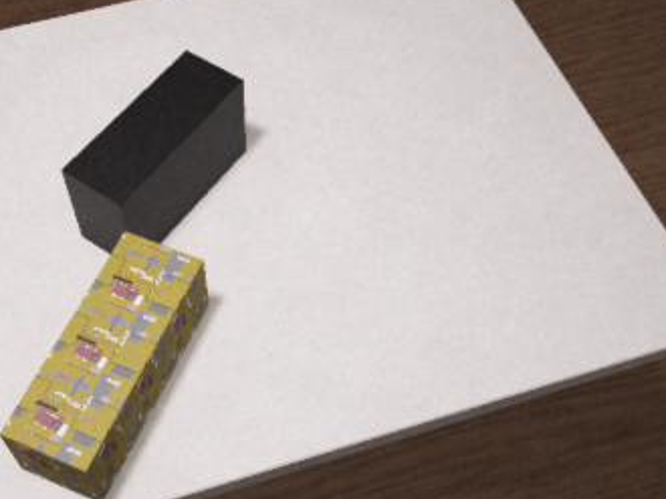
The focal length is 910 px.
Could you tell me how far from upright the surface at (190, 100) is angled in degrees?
about 90 degrees
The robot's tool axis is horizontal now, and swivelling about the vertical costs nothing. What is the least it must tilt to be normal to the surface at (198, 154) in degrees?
about 0 degrees
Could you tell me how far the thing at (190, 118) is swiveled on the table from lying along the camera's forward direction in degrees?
about 28 degrees
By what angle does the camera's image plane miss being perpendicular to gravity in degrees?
about 34 degrees
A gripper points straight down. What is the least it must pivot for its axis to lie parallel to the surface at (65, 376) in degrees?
about 90 degrees
